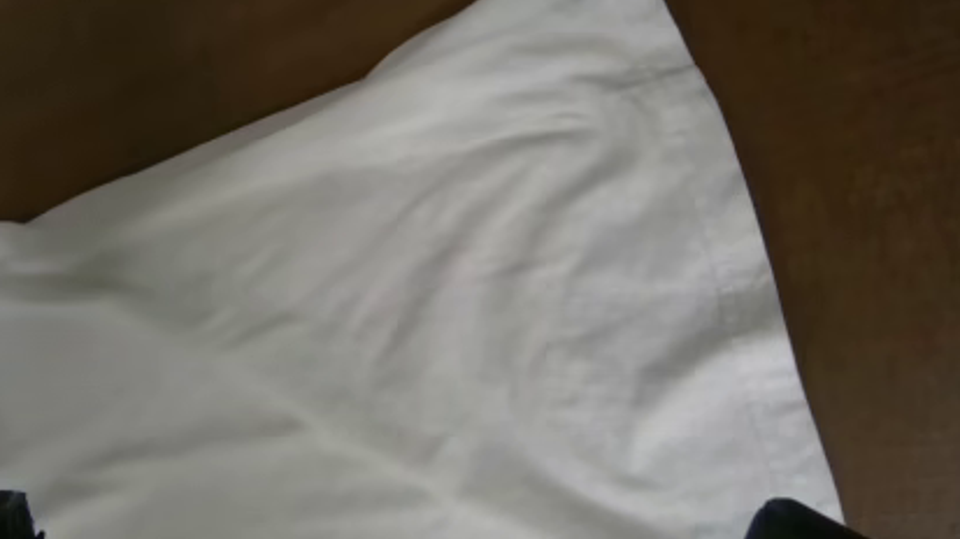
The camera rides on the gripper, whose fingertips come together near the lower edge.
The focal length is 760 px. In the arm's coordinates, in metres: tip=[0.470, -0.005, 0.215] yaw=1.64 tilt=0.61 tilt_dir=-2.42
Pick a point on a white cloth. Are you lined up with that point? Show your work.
White cloth: pixel (363, 372)
Spot straight below the gripper: (612, 368)
Gap right in the picture ~ -0.109 m
Gap up in the picture ~ -0.006 m
Picture right, in the arm's axes = (cos(yaw), sin(yaw)) = (cos(1.64), sin(1.64)) = (-0.069, 0.998)
Picture up, in the arm's axes = (-sin(yaw), cos(yaw)) = (-0.998, -0.069)
Move = gap right * picture right + gap up * picture up = -0.109 * (-0.069, 0.998) + (-0.006) * (-0.998, -0.069) = (0.014, -0.108) m
Target = tip + move = (0.470, -0.005) + (0.014, -0.108) = (0.484, -0.113) m
Length of the move = sqrt(0.014**2 + (-0.108)**2) = 0.109 m
Lined up (within 0.02 m)? 0.109 >= 0.02, so no
